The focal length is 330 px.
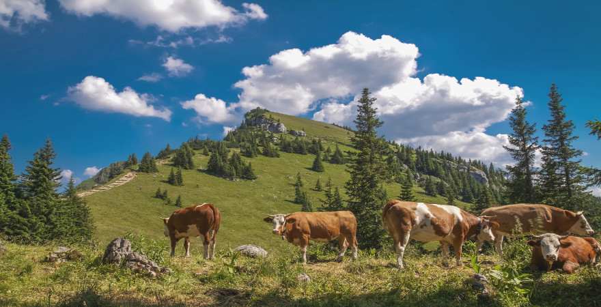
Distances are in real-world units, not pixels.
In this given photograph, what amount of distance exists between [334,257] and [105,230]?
2198 inches

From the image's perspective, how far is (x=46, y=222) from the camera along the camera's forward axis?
40.2m

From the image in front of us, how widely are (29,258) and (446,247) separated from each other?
13.4m

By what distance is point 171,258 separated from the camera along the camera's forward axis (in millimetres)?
11508

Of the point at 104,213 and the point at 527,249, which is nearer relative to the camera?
the point at 527,249

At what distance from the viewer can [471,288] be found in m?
7.72

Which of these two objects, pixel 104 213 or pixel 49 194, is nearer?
pixel 49 194

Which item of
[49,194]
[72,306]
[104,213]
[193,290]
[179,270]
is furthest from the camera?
[104,213]

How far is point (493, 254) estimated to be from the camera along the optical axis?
12.7m

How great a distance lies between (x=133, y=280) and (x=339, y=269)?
6.03 m

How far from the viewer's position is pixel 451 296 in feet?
25.3

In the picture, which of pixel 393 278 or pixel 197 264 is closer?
pixel 393 278

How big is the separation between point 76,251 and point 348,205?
24723mm

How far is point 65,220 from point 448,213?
47.6m

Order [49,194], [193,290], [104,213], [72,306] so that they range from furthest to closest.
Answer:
1. [104,213]
2. [49,194]
3. [193,290]
4. [72,306]

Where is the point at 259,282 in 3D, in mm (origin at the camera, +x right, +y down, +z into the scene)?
(-1092, 3403, 8828)

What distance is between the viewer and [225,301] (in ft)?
25.2

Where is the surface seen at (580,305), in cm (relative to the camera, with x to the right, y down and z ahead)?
(581, 316, 692)

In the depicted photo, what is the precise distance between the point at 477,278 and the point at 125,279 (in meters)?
8.73

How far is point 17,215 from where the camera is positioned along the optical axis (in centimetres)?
3644

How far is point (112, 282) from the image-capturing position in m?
8.38

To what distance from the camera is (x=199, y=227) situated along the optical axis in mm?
13961

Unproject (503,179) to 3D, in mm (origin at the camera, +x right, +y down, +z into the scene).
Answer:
(29545, 3823, 48562)
